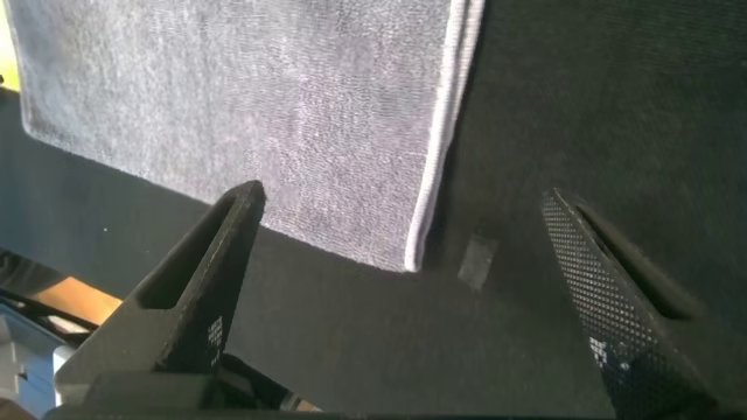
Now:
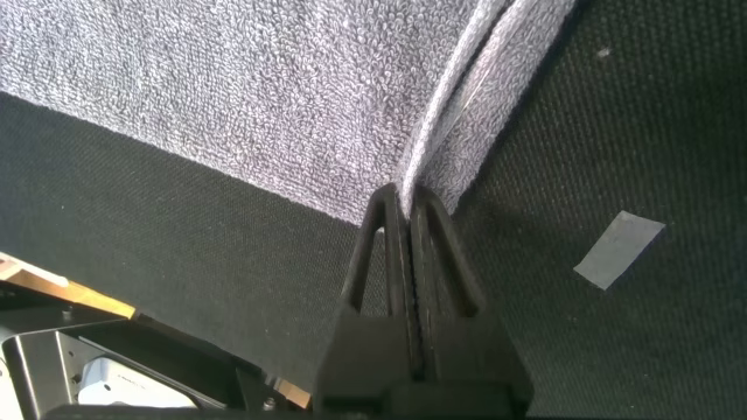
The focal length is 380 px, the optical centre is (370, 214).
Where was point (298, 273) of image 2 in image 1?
[295, 289]
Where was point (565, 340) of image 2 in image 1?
[466, 330]
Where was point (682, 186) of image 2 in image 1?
[498, 215]
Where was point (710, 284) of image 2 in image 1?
[535, 279]
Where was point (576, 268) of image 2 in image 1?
[458, 275]
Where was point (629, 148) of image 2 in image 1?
[466, 195]
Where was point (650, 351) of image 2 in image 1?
[519, 335]
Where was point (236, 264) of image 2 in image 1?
[255, 285]
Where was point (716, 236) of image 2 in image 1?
[526, 246]
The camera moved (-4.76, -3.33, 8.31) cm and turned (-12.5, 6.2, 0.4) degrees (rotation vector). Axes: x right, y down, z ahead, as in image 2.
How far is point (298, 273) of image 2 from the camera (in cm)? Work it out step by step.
In image 1: (295, 289)
Lens distortion: small
With the camera's turn undone = (295, 289) rotated by (12.5, -6.2, -0.4) degrees = (253, 207)
Shift in y = 207 - 273 = -66 px
Pixels from centre = 207 - 214 = -7 px
Depth = (focal length * move down - pixels from centre * move ahead) / shift = (380 * (-3.33) - (-7) * 8.31) / (-66) = (-1265.4 - (-58.17)) / (-66) = -1207.23 / (-66) = 18.3 cm
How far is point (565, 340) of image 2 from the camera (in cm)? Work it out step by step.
In image 1: (466, 330)
Lens distortion: small
With the camera's turn undone = (466, 330) rotated by (12.5, -6.2, -0.4) degrees = (421, 242)
Shift in x = 421 - 565 = -144 px
Pixels from centre = 421 - 370 = 51 px
Depth = (focal length * move right - pixels from centre * move ahead) / shift = (380 * (-4.76) - 51 * 8.31) / (-144) = (-1808.8 - 423.81) / (-144) = -2232.61 / (-144) = 15.5 cm
